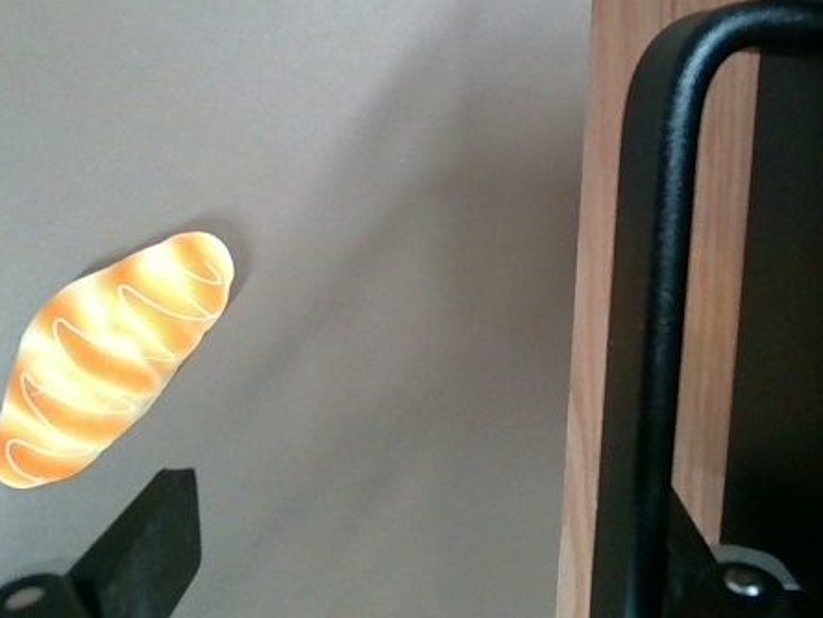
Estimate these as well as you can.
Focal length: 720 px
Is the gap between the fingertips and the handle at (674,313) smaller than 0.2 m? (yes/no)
Yes.
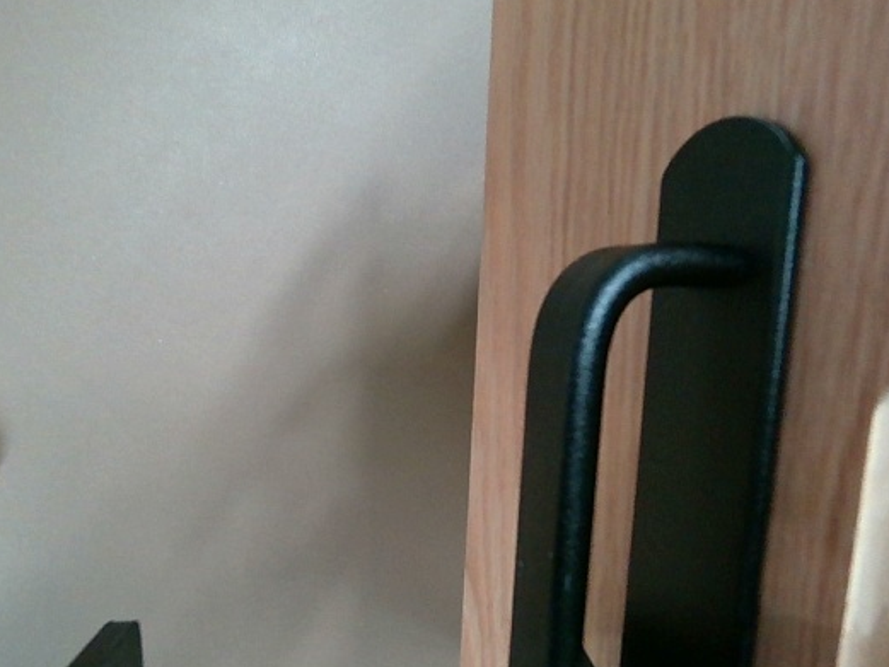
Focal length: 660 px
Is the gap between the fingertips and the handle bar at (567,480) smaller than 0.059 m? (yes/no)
No.
